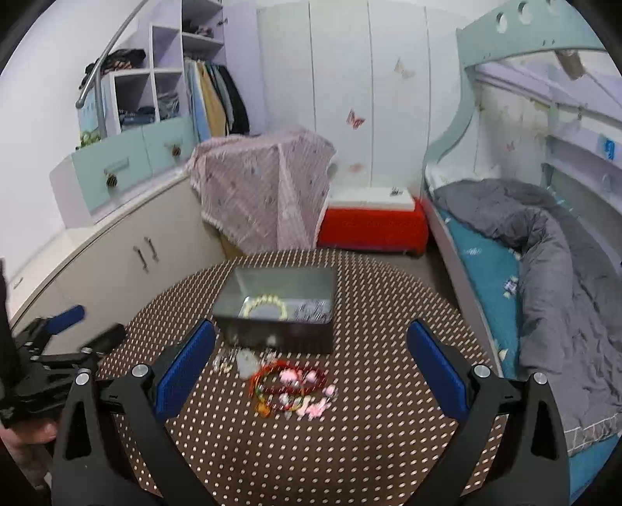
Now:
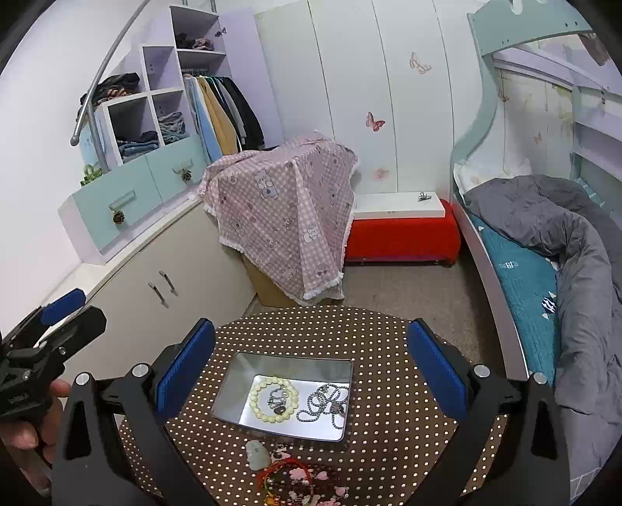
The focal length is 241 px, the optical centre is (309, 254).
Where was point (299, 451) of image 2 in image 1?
[288, 357]
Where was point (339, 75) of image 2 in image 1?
[327, 74]
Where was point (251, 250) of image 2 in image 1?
[230, 227]
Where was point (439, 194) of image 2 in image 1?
[410, 190]
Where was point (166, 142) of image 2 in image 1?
[161, 118]
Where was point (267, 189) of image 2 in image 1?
[251, 169]
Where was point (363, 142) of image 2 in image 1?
[342, 137]
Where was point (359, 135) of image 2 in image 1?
[339, 130]
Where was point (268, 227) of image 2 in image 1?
[248, 205]
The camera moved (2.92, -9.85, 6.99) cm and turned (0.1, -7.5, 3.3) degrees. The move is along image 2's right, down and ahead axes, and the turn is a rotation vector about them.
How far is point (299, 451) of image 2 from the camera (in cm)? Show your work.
Match in image 1: (288, 357)
Lens distortion: too large to triangulate
Depth by eye ≈ 20.8 cm
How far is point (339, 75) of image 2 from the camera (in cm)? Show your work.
Match in image 1: (327, 74)
Lens distortion: too large to triangulate
Depth by eye ≈ 117.6 cm
